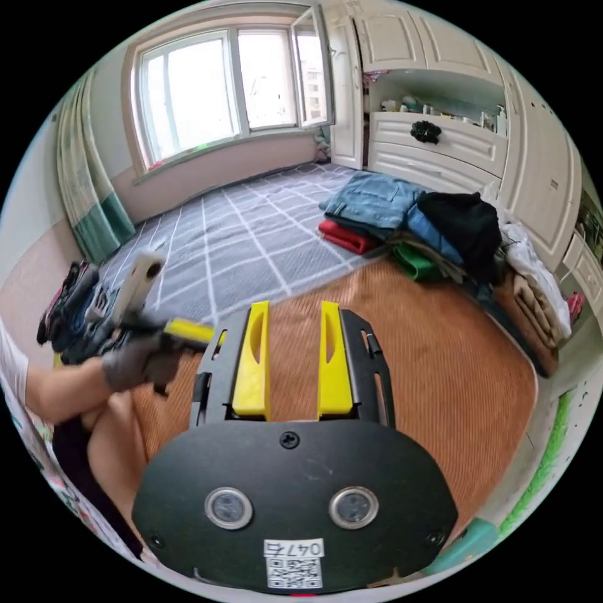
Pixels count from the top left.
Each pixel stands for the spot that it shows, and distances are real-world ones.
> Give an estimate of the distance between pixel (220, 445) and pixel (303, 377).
Pixel (220, 445) and pixel (303, 377) sit about 31.7 cm from each other.
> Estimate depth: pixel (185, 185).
Looking through the camera, pixel (185, 185) is about 126.7 cm away.
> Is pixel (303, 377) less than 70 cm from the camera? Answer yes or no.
yes
